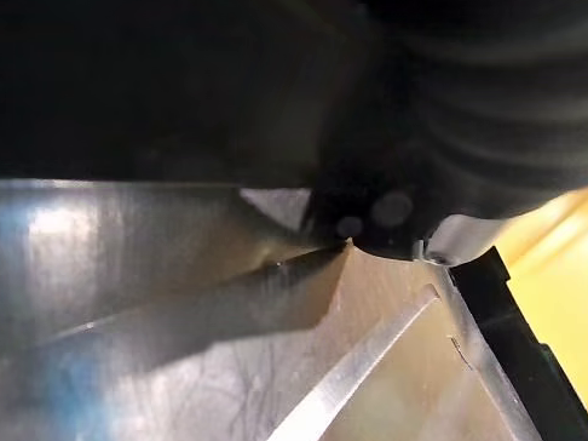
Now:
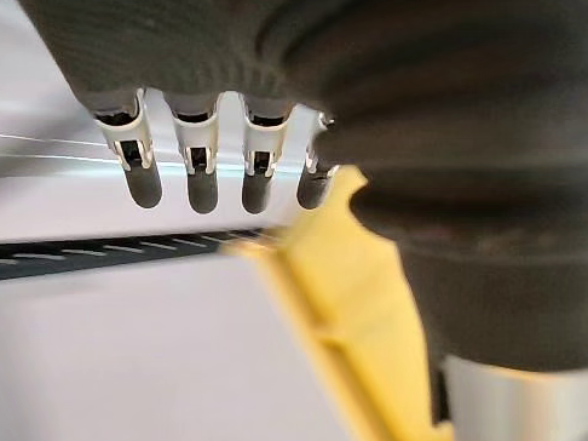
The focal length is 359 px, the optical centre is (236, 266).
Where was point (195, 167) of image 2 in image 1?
moved
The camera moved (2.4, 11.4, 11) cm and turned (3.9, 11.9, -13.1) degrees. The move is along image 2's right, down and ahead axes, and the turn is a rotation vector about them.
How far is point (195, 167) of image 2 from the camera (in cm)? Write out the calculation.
In image 1: it moved, so can't triangulate
Estimated depth ≈ 15.8 cm
